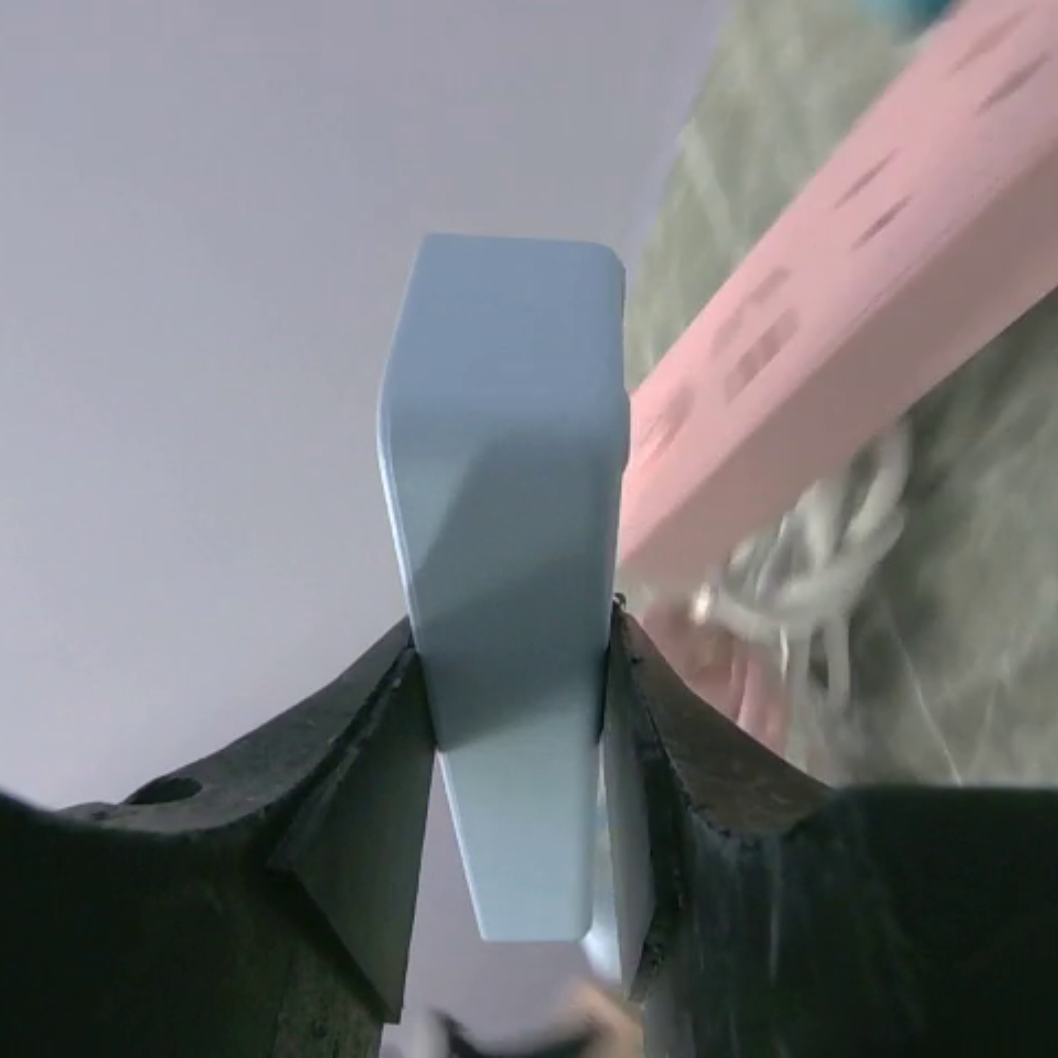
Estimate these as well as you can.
Picture a shutter sliding up over the image from the bottom. Which gets covered first: the light blue power strip seen at 505,419 or the pink power strip seen at 1045,120? Format: JSON
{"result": "the light blue power strip"}

To push the pink power strip seen at 1045,120 off the farther of the photo's left and right edges, which side of it do I poke, right or left? Format: JSON
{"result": "right"}

Printed on a clear overhead transparency and flipped over, which side of the pink power strip seen at 1045,120 would the light blue power strip seen at 505,419 show up on, right or left? Format: JSON
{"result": "right"}

